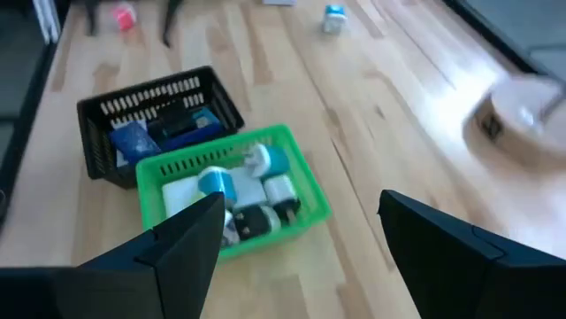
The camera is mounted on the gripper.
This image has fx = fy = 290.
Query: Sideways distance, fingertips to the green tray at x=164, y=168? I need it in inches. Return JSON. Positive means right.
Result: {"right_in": -5.0}
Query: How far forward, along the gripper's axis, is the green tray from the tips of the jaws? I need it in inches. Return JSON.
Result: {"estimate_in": 6.4}
